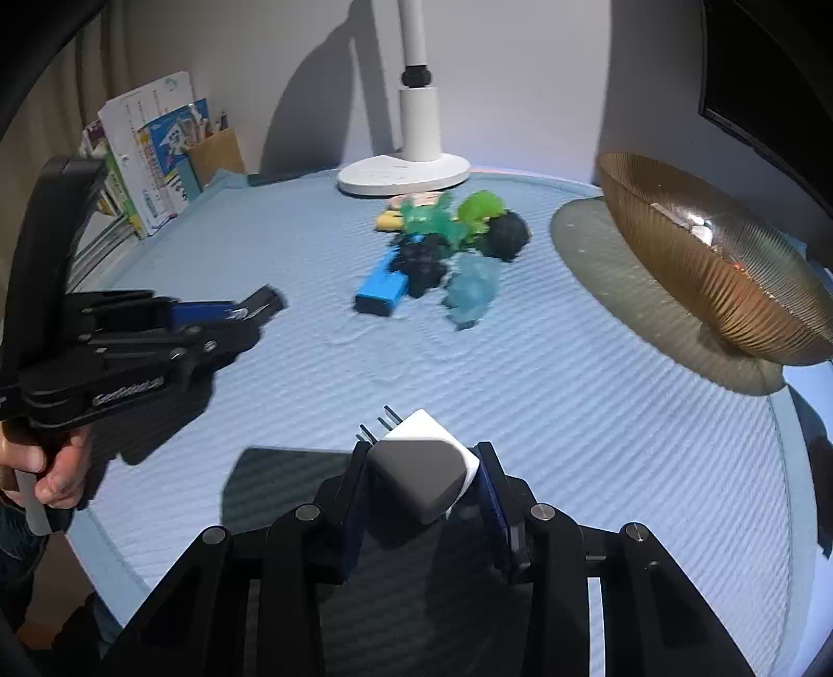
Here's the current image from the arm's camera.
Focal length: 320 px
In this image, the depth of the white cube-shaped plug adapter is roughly 99 mm.
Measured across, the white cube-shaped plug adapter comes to 32 mm.
